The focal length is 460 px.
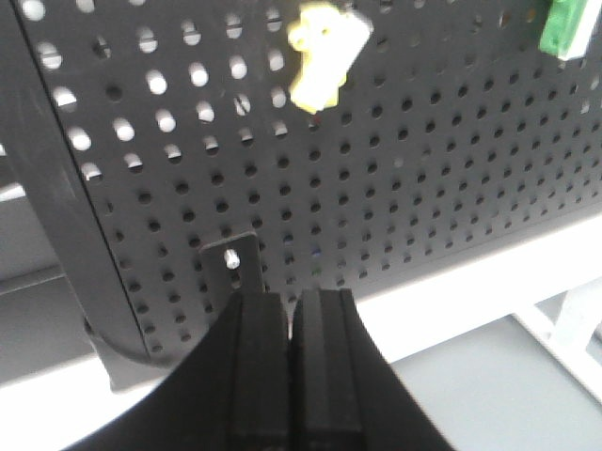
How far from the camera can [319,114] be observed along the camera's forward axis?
0.206 m

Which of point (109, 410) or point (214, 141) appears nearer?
point (214, 141)

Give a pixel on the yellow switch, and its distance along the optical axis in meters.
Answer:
(324,55), 0.178 meters

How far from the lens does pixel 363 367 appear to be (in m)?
0.083

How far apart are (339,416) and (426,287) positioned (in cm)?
25.7

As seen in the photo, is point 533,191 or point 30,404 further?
point 533,191

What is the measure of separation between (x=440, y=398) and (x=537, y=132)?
1010mm

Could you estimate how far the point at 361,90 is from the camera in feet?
0.681

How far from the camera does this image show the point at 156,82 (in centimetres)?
17.4

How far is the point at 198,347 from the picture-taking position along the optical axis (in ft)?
0.285

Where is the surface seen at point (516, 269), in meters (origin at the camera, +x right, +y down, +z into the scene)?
(0.161, 0.045, 0.326)

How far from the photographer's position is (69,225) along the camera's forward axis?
192 millimetres

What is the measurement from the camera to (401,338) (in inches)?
11.49

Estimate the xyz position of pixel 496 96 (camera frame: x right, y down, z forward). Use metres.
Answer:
(0.107, -0.056, 0.239)

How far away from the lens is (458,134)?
0.801ft

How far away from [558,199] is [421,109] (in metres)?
0.153

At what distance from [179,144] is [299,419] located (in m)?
0.140

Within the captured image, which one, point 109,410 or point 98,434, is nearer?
point 98,434

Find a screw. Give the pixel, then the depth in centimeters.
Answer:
(231, 260), 22.9 centimeters
